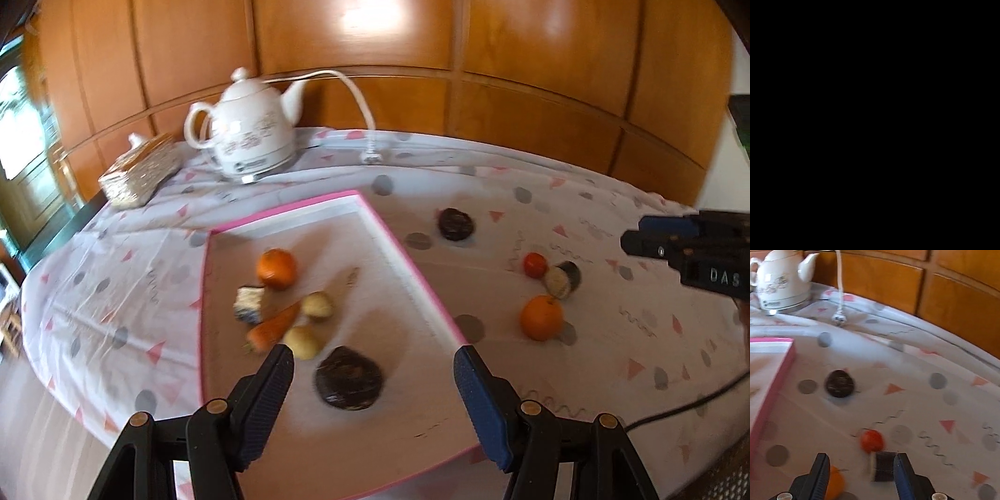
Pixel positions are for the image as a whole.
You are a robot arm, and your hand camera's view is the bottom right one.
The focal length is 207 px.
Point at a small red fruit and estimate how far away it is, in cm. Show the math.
Location: (872, 440)
Opposite edges: (860, 443), (883, 438)
Size in pixels = √((883 - 860)² + (443 - 438)²) = 24 px
Actual size ≈ 2.9 cm
Distance = focal length · actual size / size in pixels = 207 · 2.9 / 24 = 25.0 cm
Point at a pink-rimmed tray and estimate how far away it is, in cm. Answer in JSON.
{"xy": [785, 370], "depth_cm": 31.8}
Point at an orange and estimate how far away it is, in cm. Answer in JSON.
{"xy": [834, 486], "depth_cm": 19.9}
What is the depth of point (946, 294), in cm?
37.1
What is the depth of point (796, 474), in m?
0.227
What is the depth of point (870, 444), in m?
0.246
